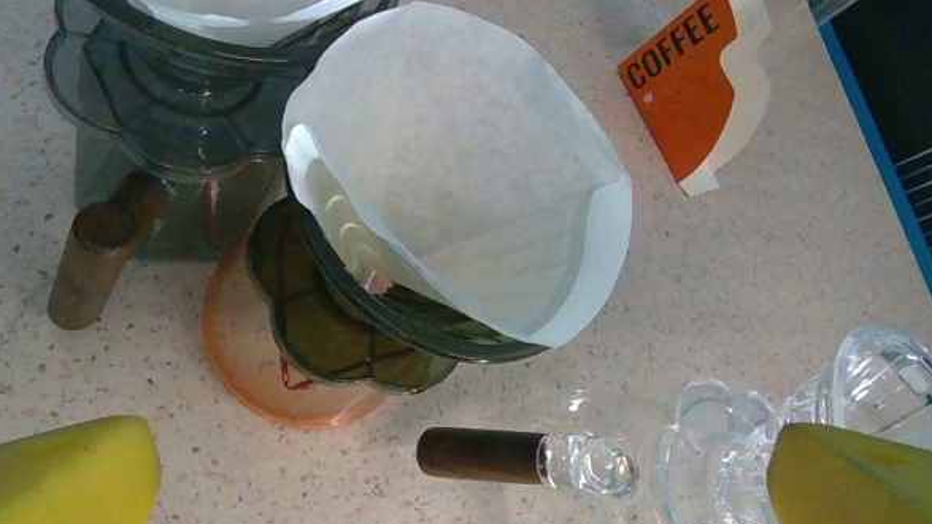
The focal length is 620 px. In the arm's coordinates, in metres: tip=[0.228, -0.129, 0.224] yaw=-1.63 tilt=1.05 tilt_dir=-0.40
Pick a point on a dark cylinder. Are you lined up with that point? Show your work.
Dark cylinder: pixel (450, 451)
Where the gripper would land if it went straight down: (204, 514)
Error right in the picture ~ 0.089 m
Error up in the picture ~ 0.026 m
Picture right, in the arm's axes = (cos(yaw), sin(yaw)) = (cos(-1.63), sin(-1.63)) = (-0.059, -0.998)
Picture up, in the arm's axes = (-sin(yaw), cos(yaw)) = (0.998, -0.059)
Move = error right * picture right + error up * picture up = 0.089 * (-0.059, -0.998) + 0.026 * (0.998, -0.059) = (0.021, -0.090) m
New position = tip + move = (0.228, -0.129) + (0.021, -0.090) = (0.249, -0.219) m
Length of the move = sqrt(0.021**2 + (-0.090)**2) = 0.092 m
Lined up (within 0.02 m)? 0.092 >= 0.02, so no
